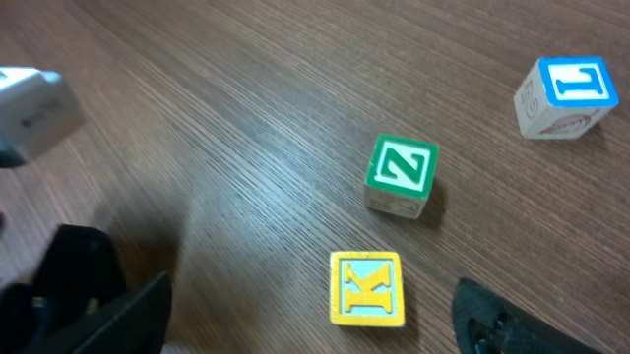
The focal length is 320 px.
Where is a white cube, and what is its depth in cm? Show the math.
Position in the image: (565, 97)
Edge pixels: (566, 57), (566, 139)
Size in pixels = 139 − 57 = 82 px
True size ≈ 4.5 cm
Depth = focal length × true size / size in pixels = 320 × 4.5 / 82 = 17.6 cm
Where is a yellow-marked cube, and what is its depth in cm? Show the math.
Position in the image: (366, 271)
Edge pixels: (367, 252), (367, 325)
Size in pixels = 325 − 252 = 73 px
True size ≈ 3.0 cm
Depth = focal length × true size / size in pixels = 320 × 3.0 / 73 = 13.2 cm
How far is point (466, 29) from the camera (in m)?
0.232
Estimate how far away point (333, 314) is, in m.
0.135
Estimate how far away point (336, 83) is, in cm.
22.7
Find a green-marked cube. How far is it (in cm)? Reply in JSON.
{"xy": [401, 170], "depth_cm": 15.8}
